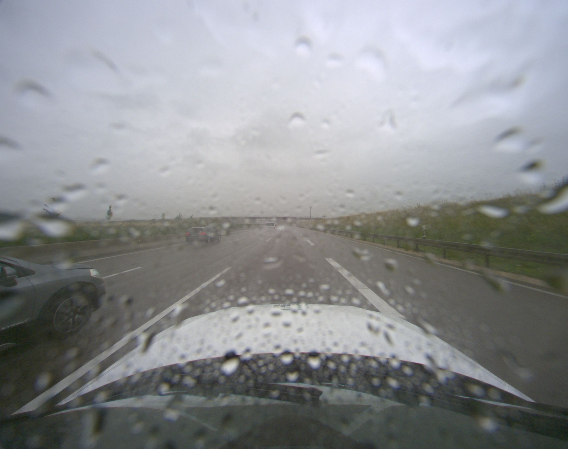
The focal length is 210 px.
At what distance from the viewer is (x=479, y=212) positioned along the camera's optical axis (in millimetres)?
14387

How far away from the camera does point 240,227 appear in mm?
49122

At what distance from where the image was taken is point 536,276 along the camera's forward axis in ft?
19.8

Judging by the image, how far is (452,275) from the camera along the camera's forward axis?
19.8 ft

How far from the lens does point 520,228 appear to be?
10.4 metres

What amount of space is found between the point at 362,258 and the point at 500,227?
28.1ft

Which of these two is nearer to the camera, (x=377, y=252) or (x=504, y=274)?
(x=504, y=274)

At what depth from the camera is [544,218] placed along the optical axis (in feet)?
32.8

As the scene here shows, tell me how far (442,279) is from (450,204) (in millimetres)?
16841

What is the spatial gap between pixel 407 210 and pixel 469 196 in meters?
9.10

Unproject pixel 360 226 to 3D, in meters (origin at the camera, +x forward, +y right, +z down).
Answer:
(32.94, 11.29, 0.47)

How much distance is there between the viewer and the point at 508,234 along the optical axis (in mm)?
10692

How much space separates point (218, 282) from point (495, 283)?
22.6 ft

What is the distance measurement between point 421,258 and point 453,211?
1077 cm

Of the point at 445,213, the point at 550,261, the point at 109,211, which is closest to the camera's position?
the point at 550,261

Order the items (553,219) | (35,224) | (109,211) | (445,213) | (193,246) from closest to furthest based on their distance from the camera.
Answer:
(553,219) < (193,246) < (445,213) < (35,224) < (109,211)

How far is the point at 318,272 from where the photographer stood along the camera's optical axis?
6689mm

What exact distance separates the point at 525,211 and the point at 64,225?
4888 centimetres

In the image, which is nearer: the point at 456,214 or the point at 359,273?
the point at 359,273

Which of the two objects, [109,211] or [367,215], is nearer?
[367,215]

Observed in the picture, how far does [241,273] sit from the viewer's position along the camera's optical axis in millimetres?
6676

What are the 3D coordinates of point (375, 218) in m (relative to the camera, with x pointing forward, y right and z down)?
(31.14, 12.81, -0.69)

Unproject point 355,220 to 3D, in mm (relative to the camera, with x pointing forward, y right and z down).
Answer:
(39567, 12510, -590)
